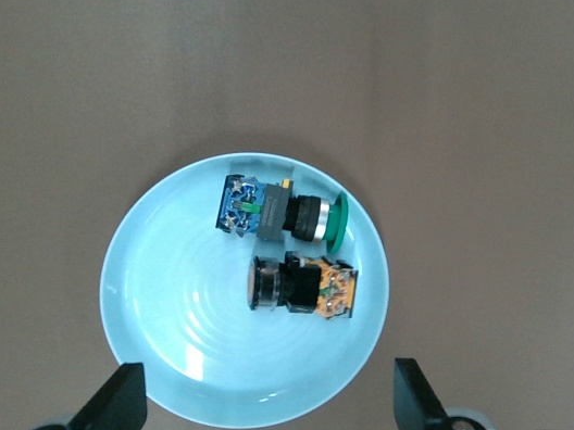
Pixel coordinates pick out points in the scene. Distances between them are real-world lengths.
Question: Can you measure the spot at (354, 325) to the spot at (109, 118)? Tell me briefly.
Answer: ~21.5cm

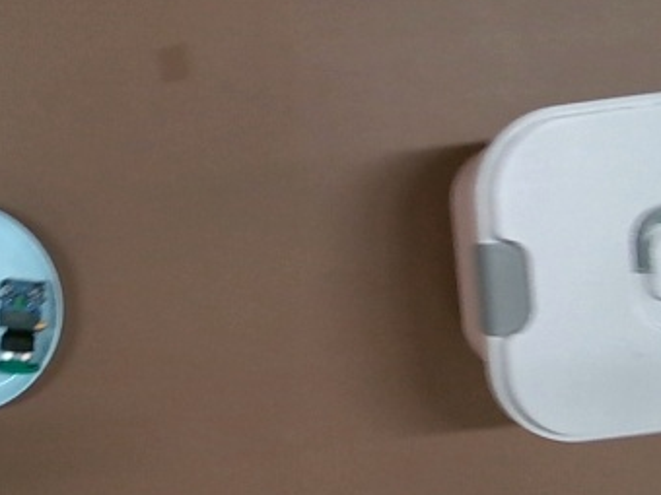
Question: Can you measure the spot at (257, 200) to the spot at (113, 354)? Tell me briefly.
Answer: ~18.5cm

